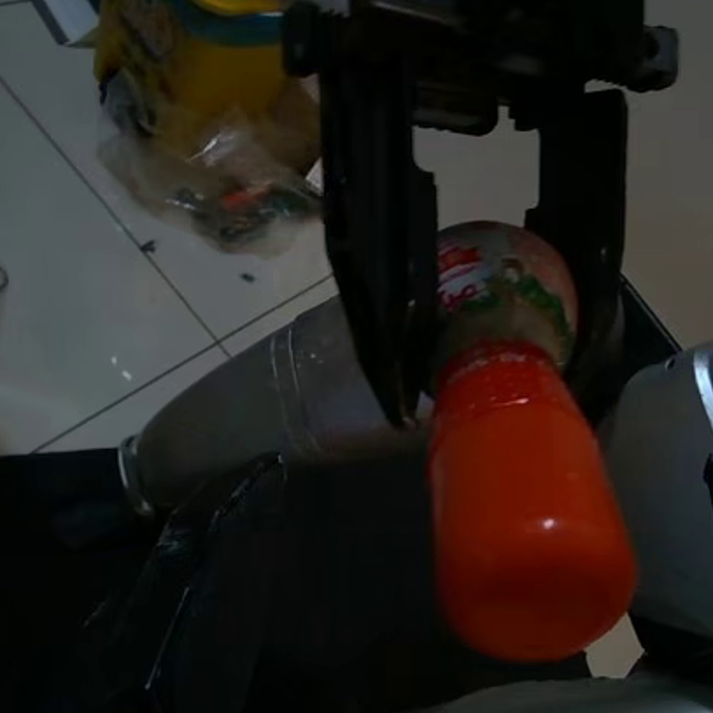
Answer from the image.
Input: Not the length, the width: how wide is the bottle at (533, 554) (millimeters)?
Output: 26 mm
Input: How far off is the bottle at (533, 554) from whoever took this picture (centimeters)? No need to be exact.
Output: 9 cm
